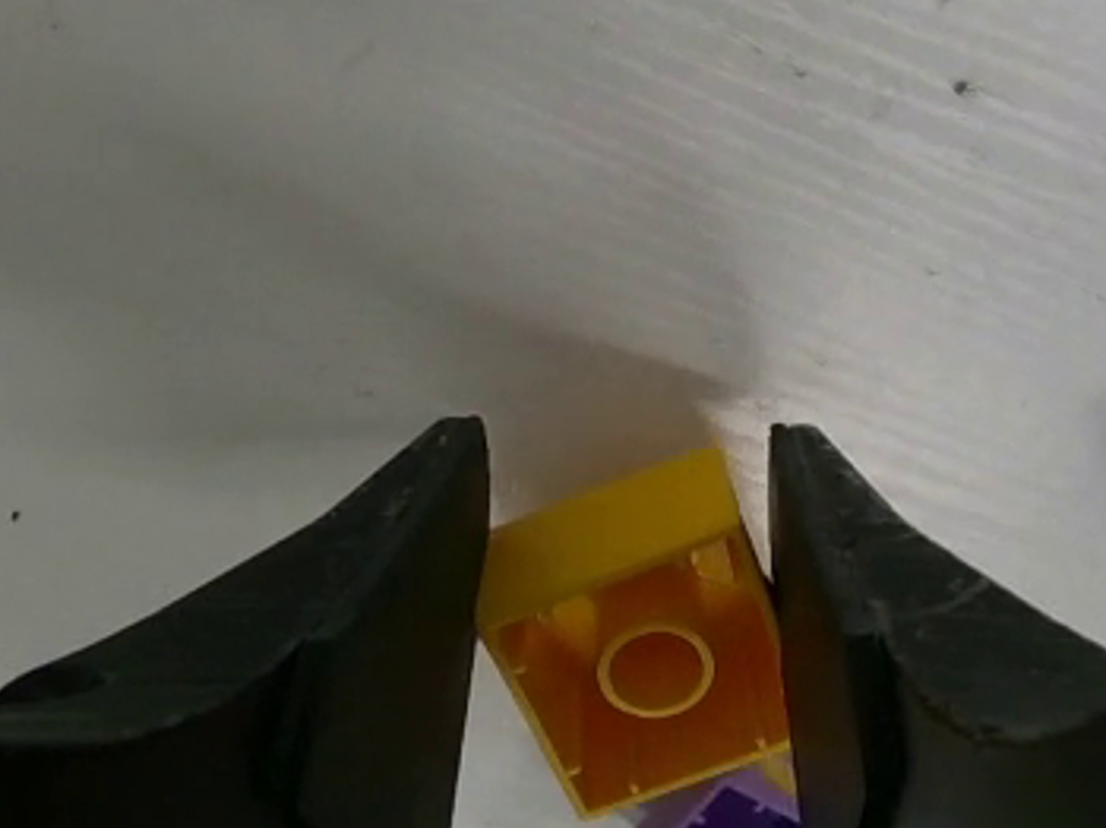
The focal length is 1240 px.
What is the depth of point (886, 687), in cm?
7.2
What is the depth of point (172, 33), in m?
0.13
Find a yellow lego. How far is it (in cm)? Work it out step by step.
Position in the image: (624, 621)
Endpoints: (584, 494), (681, 784)
Size in pixels = √((681 − 584)² + (784 − 494)²) = 306 px
Physical size ≈ 3.6 cm
Depth = focal length × physical size / size in pixels = 1240 × 3.6 / 306 = 14.6 cm
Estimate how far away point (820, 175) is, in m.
0.15
